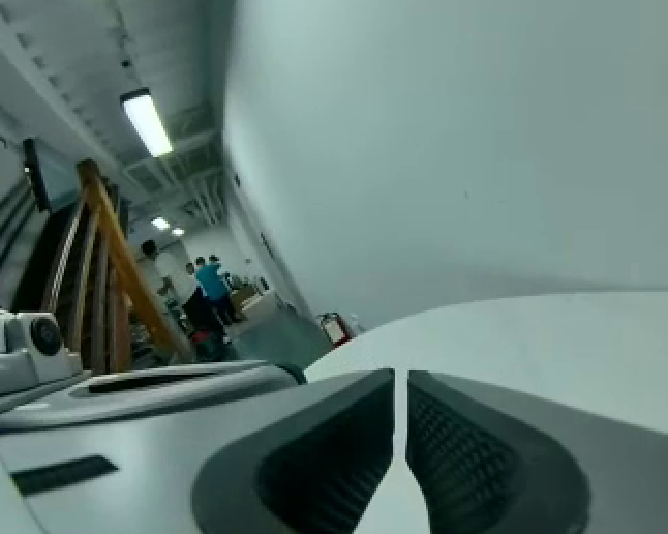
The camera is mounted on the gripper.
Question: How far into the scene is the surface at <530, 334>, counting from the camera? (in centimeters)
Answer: 44.3

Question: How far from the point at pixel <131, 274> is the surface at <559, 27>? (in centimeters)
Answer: 318.1

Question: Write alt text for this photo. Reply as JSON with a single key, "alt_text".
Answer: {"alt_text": "Tilted wrist-camera view of a gripper beside a rounded white surface, with a pale wall and people in the background of an indoor space."}

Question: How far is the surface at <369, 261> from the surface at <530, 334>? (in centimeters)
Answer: 84.0

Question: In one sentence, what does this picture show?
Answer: A tilted view past a gripper's dark fingers shows a white curved surface, a plain wall, wooden beams on the left and a few people farther back under ceiling lights.

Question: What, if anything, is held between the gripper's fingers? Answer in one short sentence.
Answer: The gripper isn't holding anything.

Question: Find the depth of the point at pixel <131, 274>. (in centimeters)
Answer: 265.0

